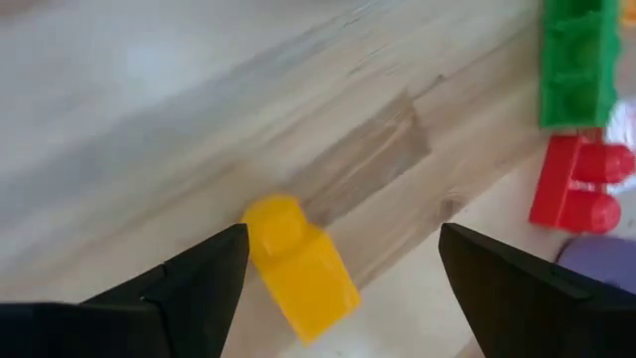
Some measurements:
Guess how far the yellow brick at x=298, y=265 is from the lens. No need to be exact.
Answer:
~5 inches.
Tell me how far into the scene the table at x=149, y=119 sits, measured from the camera. No need to be exact.
Answer:
~5 inches.
How far from the camera would you say pixel x=80, y=90 is? No need to be exact.
Answer:
~5 inches.
Tell me the distance from the viewpoint to pixel x=71, y=241. No need to be exact.
Answer:
~5 inches.
